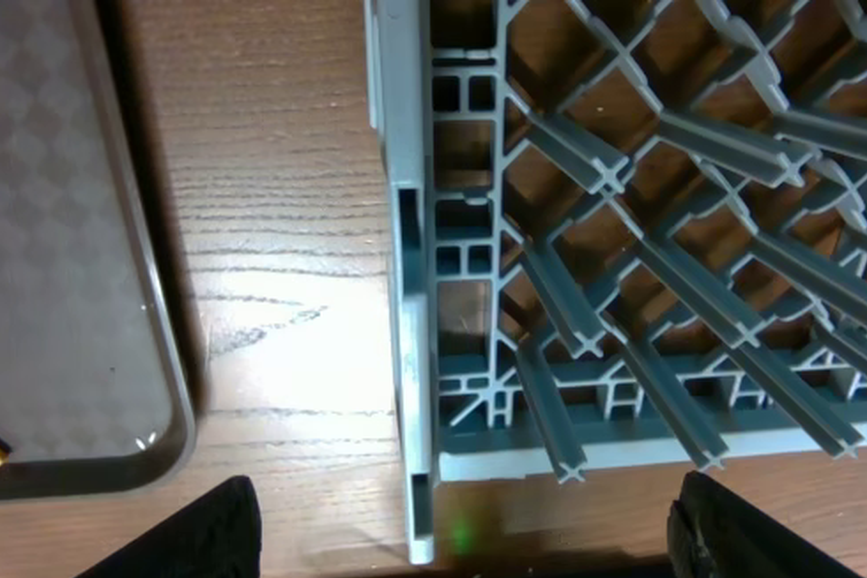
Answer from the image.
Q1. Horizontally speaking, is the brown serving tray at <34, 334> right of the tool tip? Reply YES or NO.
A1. NO

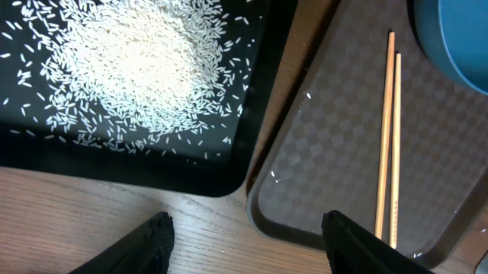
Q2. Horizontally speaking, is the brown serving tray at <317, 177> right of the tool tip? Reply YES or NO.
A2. YES

